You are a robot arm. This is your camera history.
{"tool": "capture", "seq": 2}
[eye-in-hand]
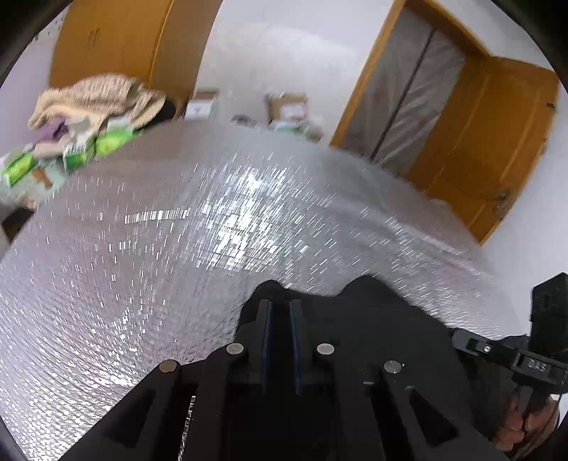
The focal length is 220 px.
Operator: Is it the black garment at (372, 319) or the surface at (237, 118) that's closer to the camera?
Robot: The black garment at (372, 319)
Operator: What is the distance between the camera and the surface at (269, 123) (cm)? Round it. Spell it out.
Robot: One hundred twelve centimetres
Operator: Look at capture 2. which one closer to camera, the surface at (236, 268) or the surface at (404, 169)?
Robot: The surface at (236, 268)
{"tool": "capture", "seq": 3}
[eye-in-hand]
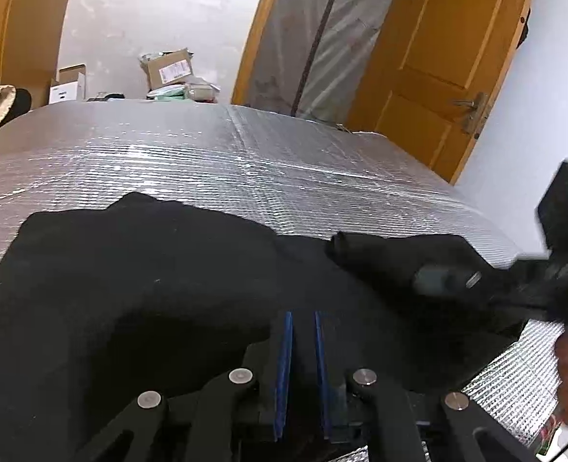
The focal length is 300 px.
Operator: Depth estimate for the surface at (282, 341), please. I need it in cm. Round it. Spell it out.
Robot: Ten centimetres
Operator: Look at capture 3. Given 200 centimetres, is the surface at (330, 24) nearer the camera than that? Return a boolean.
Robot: True
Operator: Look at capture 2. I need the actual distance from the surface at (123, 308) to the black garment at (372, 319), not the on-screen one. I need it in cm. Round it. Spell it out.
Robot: Seventeen centimetres
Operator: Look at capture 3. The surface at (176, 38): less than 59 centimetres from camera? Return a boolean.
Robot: False
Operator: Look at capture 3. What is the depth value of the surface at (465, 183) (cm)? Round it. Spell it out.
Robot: One hundred two centimetres
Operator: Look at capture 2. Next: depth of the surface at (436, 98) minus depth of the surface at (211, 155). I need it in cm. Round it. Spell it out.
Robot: Eighty-five centimetres
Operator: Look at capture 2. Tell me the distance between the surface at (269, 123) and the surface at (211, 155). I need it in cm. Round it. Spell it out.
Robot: One hundred four centimetres
